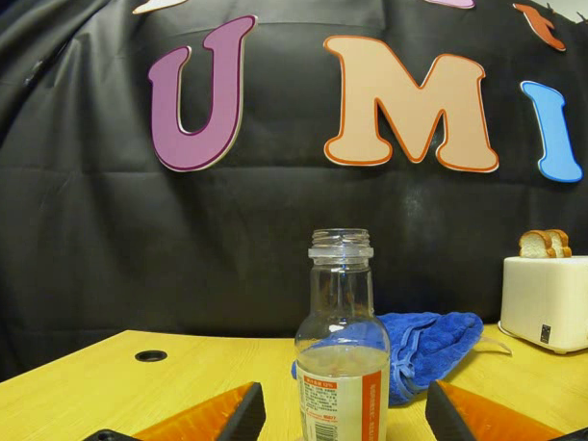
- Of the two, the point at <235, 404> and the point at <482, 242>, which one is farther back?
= point at <482, 242>
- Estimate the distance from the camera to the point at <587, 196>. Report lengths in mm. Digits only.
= 443
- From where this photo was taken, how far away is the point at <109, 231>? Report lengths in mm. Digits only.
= 514
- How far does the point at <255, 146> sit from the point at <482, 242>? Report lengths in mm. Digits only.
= 442
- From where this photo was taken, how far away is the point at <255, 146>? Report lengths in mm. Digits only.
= 509
